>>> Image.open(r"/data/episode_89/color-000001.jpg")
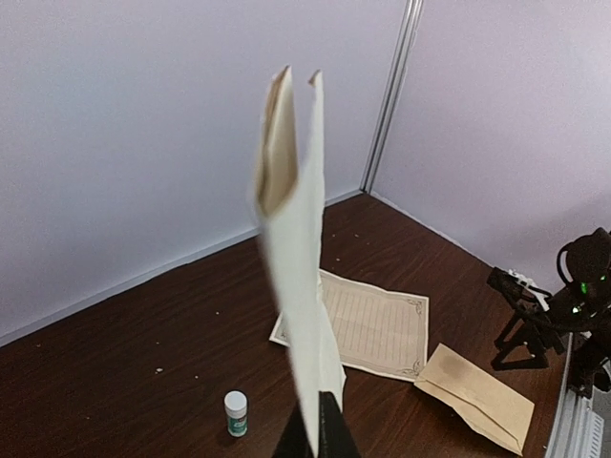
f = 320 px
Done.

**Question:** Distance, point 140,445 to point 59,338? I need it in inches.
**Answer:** 8.9 inches

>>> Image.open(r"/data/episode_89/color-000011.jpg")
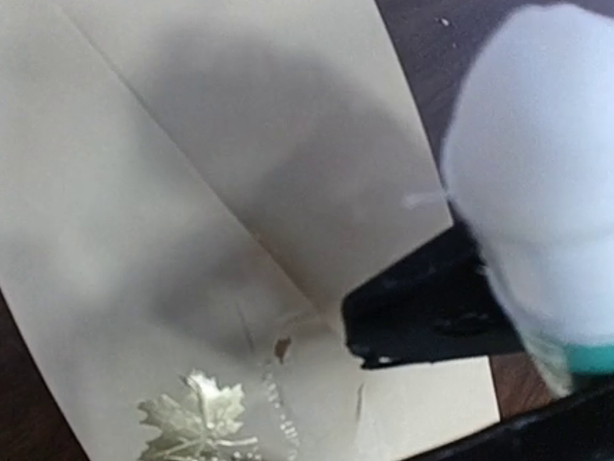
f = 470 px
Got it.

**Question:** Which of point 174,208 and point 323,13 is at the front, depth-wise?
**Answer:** point 174,208

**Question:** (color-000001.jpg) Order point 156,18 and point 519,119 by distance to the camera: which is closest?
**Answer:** point 156,18

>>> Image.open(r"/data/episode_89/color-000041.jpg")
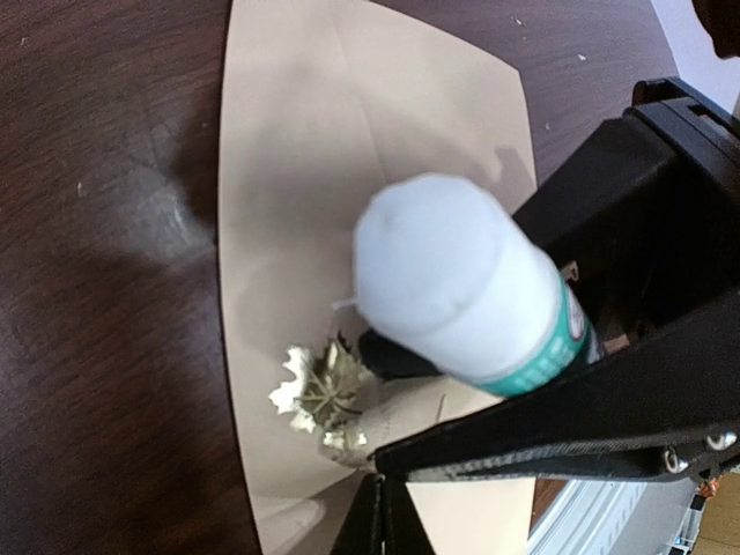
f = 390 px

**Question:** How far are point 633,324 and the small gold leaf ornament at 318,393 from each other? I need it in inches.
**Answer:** 3.6 inches

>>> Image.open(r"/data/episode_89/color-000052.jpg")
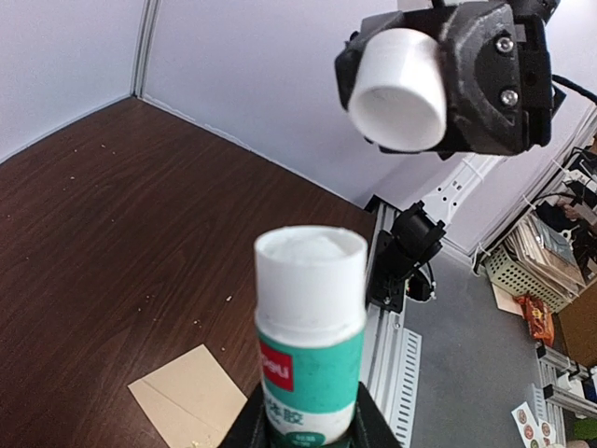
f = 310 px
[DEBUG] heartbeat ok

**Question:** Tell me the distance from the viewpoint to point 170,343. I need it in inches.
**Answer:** 13.5 inches

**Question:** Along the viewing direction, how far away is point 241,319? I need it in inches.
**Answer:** 15.9 inches

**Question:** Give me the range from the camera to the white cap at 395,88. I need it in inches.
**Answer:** 2.3 inches

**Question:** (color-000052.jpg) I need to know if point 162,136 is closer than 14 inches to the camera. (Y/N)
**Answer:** N

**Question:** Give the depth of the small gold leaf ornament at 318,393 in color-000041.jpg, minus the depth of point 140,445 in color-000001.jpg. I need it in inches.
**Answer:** -8.3 inches

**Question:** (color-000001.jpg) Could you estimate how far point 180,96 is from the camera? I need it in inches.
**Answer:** 17.2 inches

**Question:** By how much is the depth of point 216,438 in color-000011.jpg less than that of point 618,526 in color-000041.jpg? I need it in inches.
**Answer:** 4.9 inches

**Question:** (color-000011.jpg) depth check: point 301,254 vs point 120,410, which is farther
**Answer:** point 301,254

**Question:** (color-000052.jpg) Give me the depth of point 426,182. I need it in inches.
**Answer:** 27.2 inches

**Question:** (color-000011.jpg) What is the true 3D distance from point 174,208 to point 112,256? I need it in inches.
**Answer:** 0.6 inches

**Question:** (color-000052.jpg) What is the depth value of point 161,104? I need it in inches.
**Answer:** 29.0 inches

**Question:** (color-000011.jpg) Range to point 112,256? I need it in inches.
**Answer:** 3.1 inches

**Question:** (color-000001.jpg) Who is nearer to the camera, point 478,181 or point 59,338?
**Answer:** point 59,338

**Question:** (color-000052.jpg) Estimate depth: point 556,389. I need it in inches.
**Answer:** 19.1 inches

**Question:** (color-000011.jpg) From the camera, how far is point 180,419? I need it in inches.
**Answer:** 3.3 inches

